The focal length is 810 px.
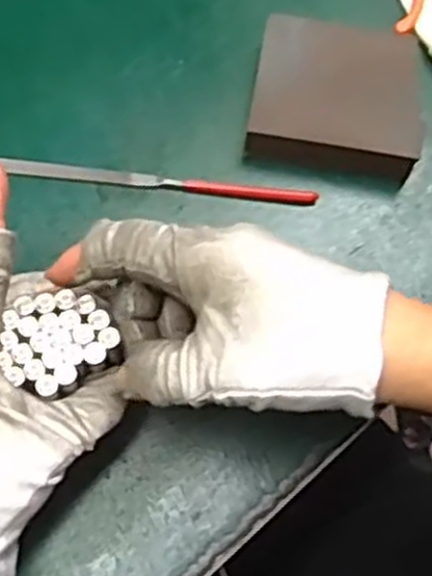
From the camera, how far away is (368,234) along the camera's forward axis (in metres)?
0.391

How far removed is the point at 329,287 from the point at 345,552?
0.314 meters

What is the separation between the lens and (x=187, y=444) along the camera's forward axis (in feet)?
1.177

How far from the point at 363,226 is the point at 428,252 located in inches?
1.27

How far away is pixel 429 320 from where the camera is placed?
0.285 metres

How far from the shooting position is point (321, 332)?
0.909 feet

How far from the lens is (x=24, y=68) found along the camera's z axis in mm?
417

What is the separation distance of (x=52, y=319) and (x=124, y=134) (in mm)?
129

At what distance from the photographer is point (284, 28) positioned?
39.5 cm

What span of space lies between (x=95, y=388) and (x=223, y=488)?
7.5 centimetres

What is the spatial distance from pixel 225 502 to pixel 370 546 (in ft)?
0.741

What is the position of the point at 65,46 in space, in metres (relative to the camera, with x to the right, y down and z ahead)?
(-0.080, -0.128, 0.422)

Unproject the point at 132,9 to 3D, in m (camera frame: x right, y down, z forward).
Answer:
(-0.045, -0.150, 0.430)

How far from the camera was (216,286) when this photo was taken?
282 millimetres

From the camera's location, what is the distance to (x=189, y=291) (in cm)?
28.8

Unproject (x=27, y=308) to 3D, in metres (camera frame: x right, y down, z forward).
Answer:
(-0.073, 0.008, 0.315)

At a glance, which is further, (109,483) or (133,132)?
(133,132)

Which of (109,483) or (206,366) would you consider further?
(109,483)

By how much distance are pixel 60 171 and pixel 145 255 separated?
121 millimetres

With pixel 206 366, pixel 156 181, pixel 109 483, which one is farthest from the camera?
pixel 156 181

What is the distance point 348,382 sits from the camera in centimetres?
27.7

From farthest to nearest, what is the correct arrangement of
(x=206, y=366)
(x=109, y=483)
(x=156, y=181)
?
(x=156, y=181) → (x=109, y=483) → (x=206, y=366)

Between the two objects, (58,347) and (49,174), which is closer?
(58,347)
